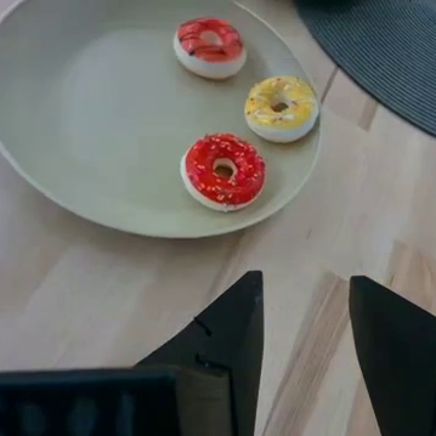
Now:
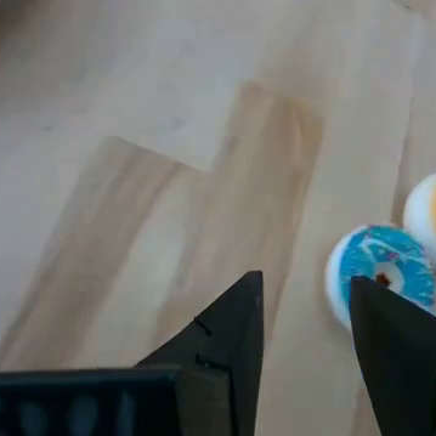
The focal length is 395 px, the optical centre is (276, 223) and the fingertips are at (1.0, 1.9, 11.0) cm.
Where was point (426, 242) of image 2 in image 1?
out of view
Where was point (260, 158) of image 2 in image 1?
[407, 289]
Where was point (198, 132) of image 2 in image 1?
[372, 271]
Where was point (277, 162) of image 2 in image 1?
[417, 293]
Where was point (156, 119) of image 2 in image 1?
[349, 262]
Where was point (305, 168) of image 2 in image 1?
[434, 297]
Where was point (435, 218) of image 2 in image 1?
out of view
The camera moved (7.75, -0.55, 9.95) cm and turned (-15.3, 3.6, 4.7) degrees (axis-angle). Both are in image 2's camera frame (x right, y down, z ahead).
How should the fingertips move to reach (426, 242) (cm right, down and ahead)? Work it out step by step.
Same point in image 1: out of view, so can't triangulate
Estimated depth ≈ 17.5 cm
Right of the camera = (x - centre x) * depth / focal length = (426 - 276) * 17.5 / 395 = 6.6 cm
Down from the camera = (y - centre y) * depth / focal length = (242 - 223) * 17.5 / 395 = 0.8 cm
From the fingertips = (right, down, depth) - fingertips = (6.6, 0.8, 17.5) - (1.0, 1.9, 11.0) = (5.6, -1.1, 6.5) cm
Between the fingers? no
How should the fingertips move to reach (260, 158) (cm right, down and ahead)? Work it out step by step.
Same point in image 1: (407, 289)
Lens distortion: small
Corrected for the turn = (407, 289) rotated by (15.3, -3.6, -4.7) degrees = (380, 173)
Parallax in x = 380 - 260 = 120 px
Pixels from centre = 380 - 276 = 104 px
Depth = (focal length * move right - pixels from centre * move ahead) / parallax = (395 * 7.75 - 104 * 9.95) / 120 = (3061.25 - 1034.8) / 120 = 2026.45 / 120 = 16.9 cm
Right of the camera = (x - centre x) * depth / focal length = (260 - 276) * 16.9 / 395 = -0.7 cm
Down from the camera = (y - centre y) * depth / focal length = (158 - 223) * 16.9 / 395 = -2.8 cm
From the fingertips = (right, down, depth) - fingertips = (-0.7, -2.8, 16.9) - (1.0, 1.9, 11.0) = (-1.7, -4.7, 5.9) cm
Between the fingers? no
